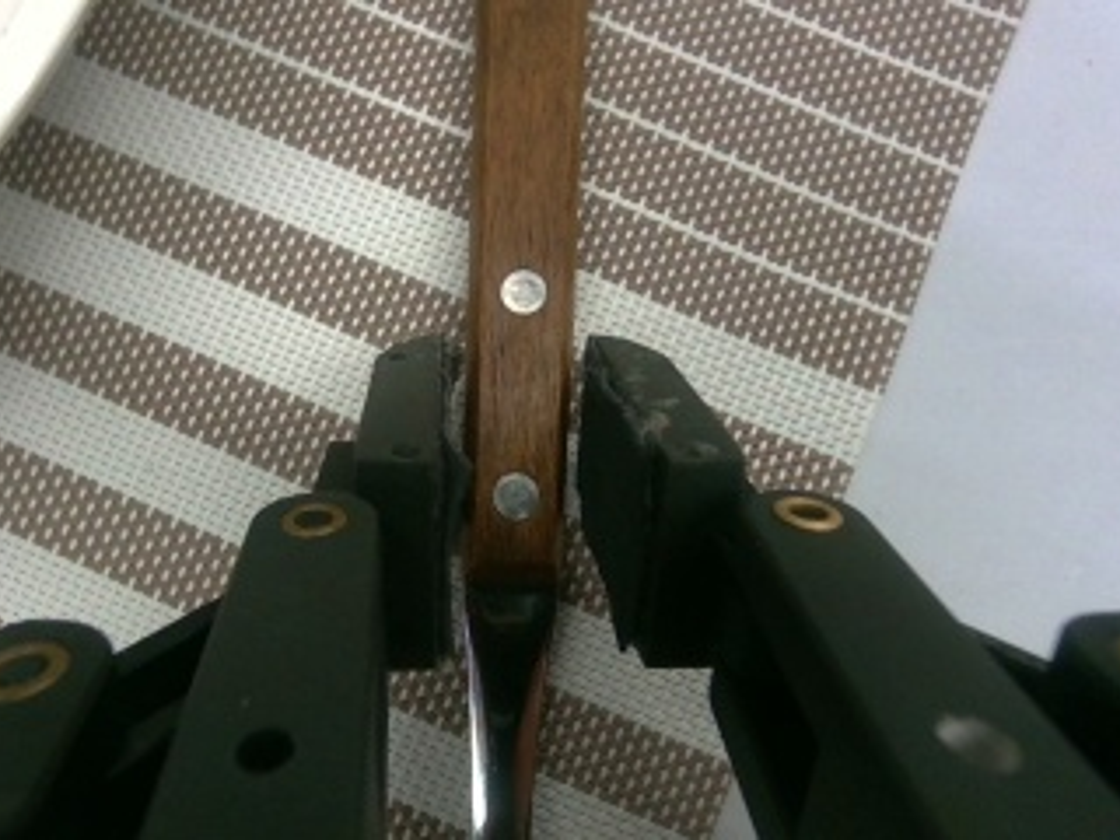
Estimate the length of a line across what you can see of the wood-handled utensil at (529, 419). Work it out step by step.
Actual span ≈ 1.3 cm
Edge pixels: (468, 417), (570, 421)
Span in pixels = √((570 - 468)² + (421 - 417)²) = 102 px
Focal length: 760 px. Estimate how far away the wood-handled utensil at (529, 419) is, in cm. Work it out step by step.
Distance from the camera = focal length · actual span / span in pixels = 760 · 1.3 / 102 = 9.7 cm
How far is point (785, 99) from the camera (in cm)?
11.7
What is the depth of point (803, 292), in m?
0.113
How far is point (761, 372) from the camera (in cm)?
11.2
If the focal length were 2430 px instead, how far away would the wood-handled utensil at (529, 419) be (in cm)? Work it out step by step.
Distance from the camera = focal length · actual span / span in pixels = 2430 · 1.3 / 102 = 31.0 cm
